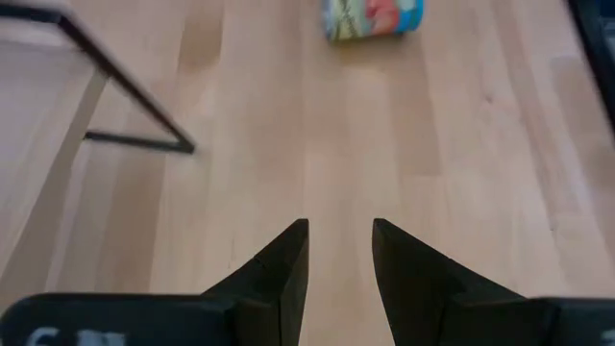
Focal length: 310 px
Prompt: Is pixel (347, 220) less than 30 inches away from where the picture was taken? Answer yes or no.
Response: yes

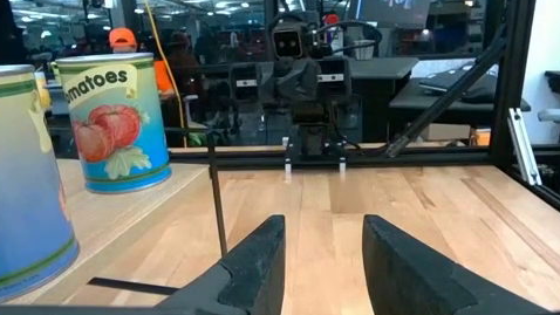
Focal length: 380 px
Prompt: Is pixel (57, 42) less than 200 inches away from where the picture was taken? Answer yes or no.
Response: yes

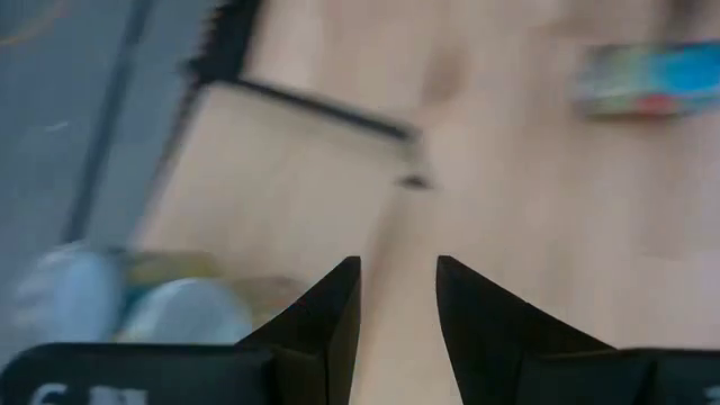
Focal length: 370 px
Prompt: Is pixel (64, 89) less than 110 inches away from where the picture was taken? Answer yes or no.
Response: yes

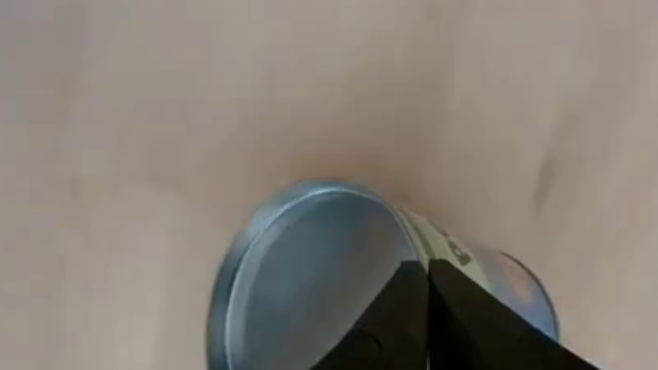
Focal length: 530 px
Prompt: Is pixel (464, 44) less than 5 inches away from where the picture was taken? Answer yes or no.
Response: no

